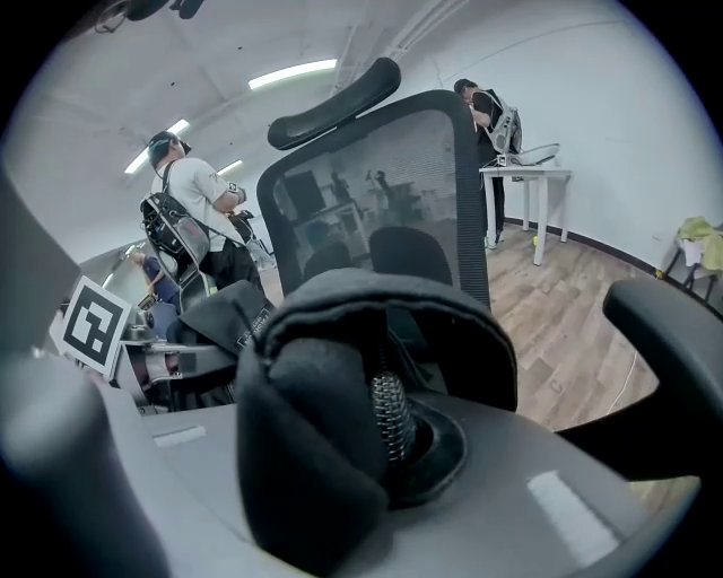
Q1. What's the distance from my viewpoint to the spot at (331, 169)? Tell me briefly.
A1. The camera sees the spot at (331, 169) at a depth of 322 millimeters.

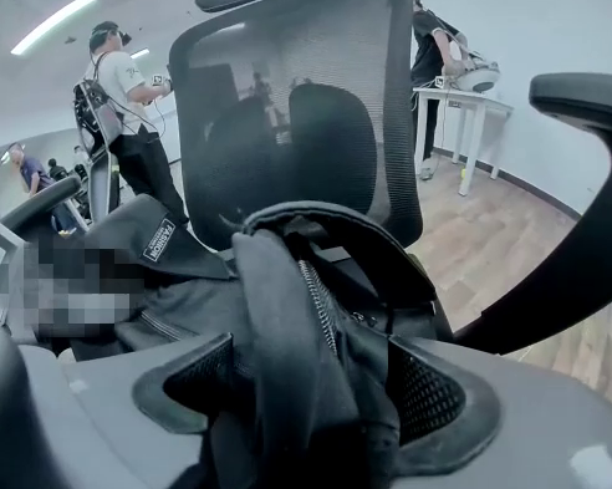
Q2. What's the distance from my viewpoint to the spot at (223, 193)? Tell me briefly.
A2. The camera sees the spot at (223, 193) at a depth of 334 millimeters.

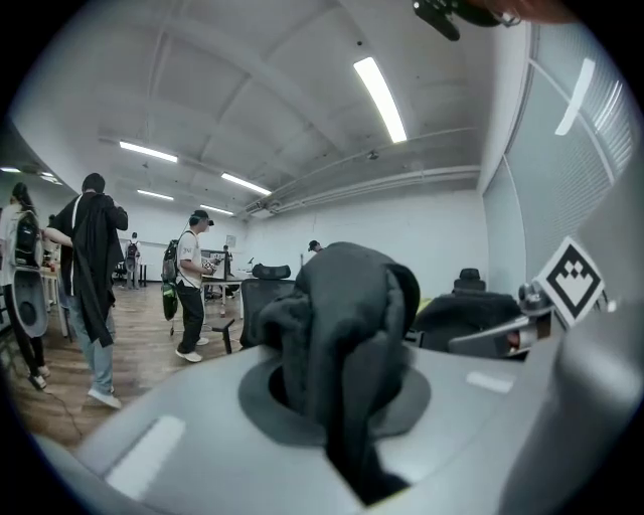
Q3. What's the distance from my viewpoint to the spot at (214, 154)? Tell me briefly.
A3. The camera sees the spot at (214, 154) at a depth of 2810 millimeters.

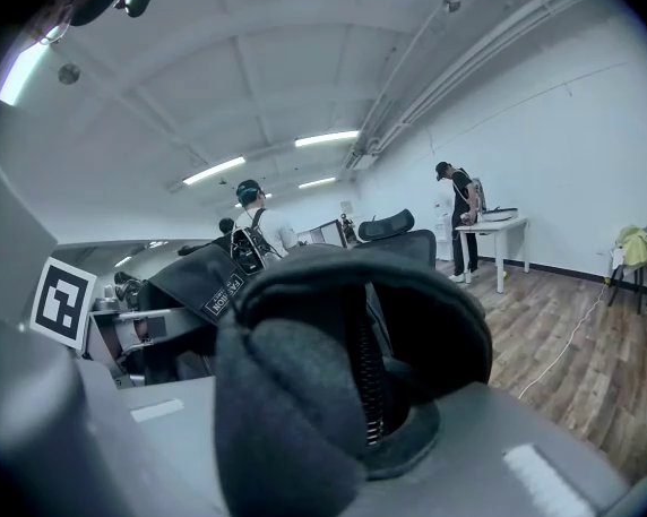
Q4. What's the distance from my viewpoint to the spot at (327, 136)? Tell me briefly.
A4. The camera sees the spot at (327, 136) at a depth of 2763 millimeters.

